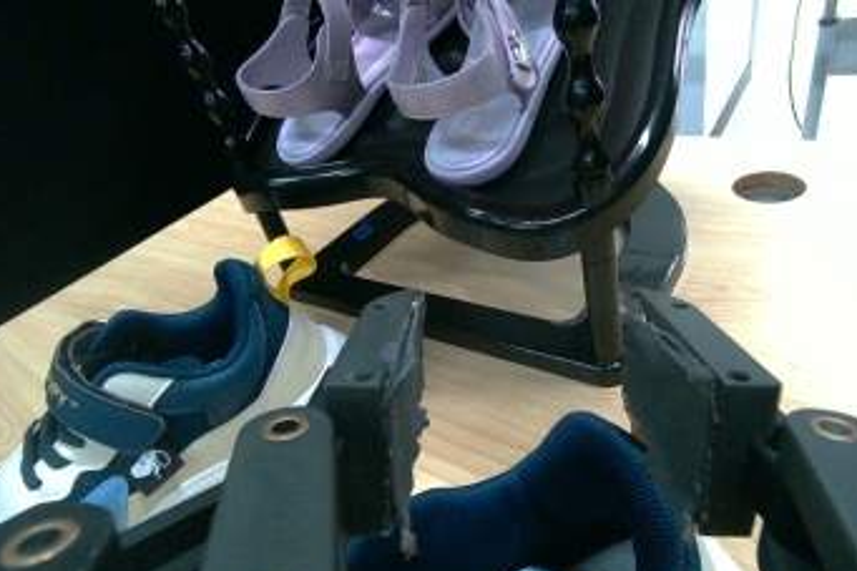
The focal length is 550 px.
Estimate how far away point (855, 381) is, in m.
0.26
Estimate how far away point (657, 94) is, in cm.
24.3
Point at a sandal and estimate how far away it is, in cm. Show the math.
Pixel: (463, 154)
Edges: (390, 93), (544, 93)
Span in the image = 544 − 390 = 154 px
True span ≈ 7.5 cm
Distance from the camera = focal length × true span ÷ span in the image = 550 × 7.5 ÷ 154 = 26.8 cm
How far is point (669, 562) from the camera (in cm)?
10.1
